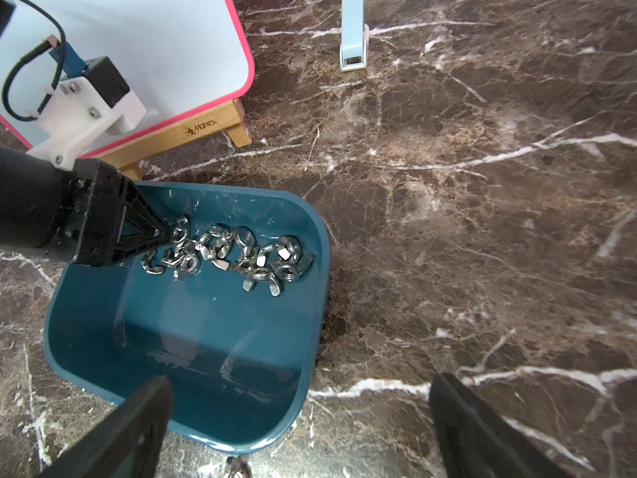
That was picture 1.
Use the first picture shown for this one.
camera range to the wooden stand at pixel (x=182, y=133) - 26.6 cm
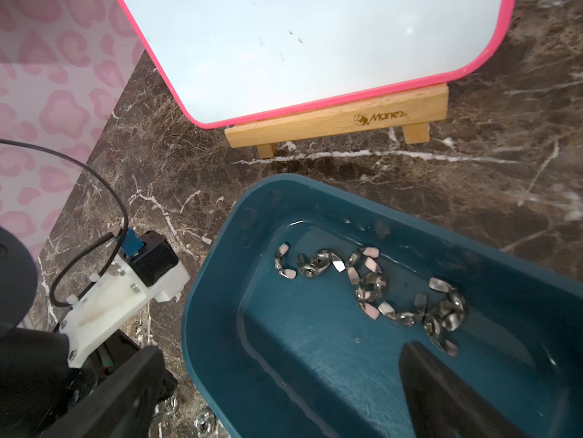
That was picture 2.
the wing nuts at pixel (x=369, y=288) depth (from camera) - 20.3 cm
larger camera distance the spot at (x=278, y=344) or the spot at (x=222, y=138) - The spot at (x=222, y=138)
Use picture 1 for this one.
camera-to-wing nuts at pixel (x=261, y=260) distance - 25.4 cm
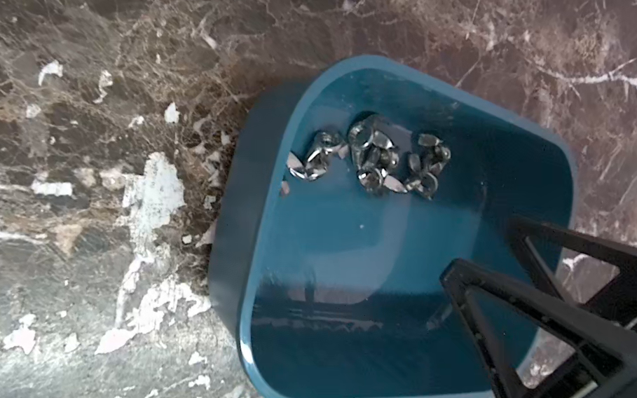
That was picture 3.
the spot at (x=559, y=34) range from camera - 41.9 cm
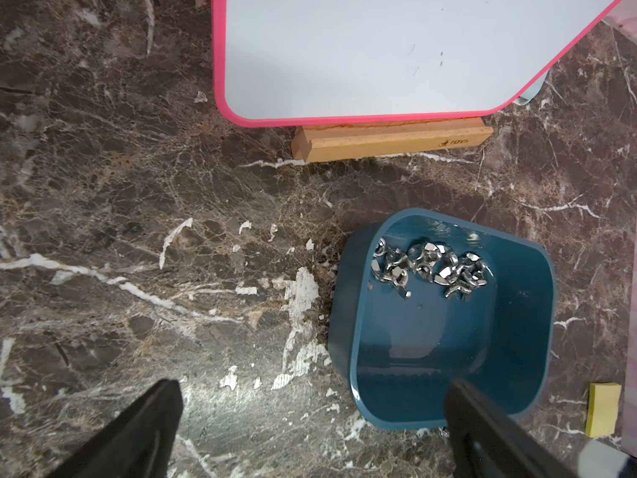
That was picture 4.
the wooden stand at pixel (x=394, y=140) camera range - 22.4 cm
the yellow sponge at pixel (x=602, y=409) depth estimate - 47.1 cm
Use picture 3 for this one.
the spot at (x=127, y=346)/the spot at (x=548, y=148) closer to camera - The spot at (x=127, y=346)
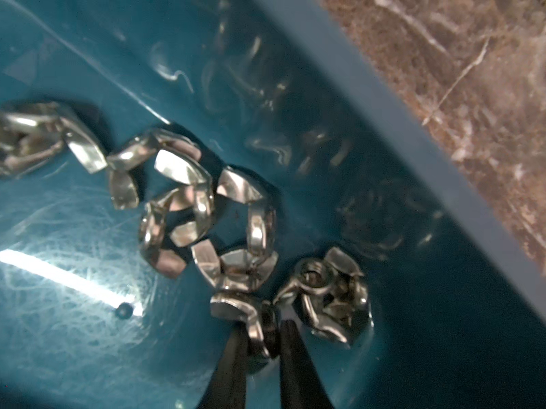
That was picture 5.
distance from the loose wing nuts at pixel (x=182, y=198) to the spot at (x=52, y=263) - 5.1 cm
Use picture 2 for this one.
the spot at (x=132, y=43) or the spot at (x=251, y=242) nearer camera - The spot at (x=251, y=242)
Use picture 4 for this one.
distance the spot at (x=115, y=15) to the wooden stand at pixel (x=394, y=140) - 22.0 cm
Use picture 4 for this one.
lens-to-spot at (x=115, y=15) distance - 19.6 cm
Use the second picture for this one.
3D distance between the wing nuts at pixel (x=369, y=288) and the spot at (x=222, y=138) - 26.5 cm
